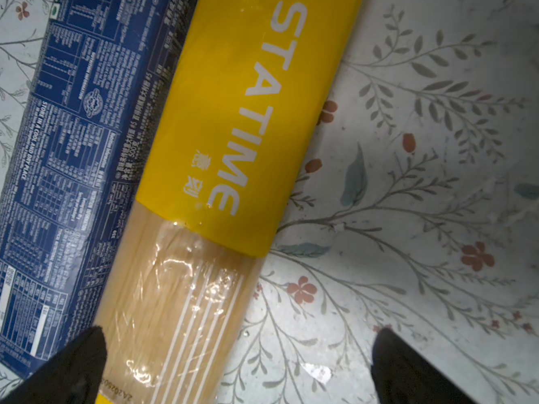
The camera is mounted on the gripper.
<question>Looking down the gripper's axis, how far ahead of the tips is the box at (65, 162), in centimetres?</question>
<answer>About 7.9 centimetres.</answer>
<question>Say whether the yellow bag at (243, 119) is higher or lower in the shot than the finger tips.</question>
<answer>In the shot, the yellow bag at (243, 119) appears higher than the finger tips.</answer>
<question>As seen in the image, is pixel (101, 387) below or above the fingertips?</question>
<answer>Pixel (101, 387) appears below the fingertips in the image.</answer>
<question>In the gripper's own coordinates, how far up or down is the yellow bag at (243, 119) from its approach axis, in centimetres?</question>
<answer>Shift 5.6 centimetres up.</answer>
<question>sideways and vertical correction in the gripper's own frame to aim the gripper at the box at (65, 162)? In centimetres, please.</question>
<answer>Shift 9.3 centimetres left and 3.2 centimetres up.</answer>
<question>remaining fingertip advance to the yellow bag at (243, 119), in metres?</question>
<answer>0.071 metres along the approach axis.</answer>
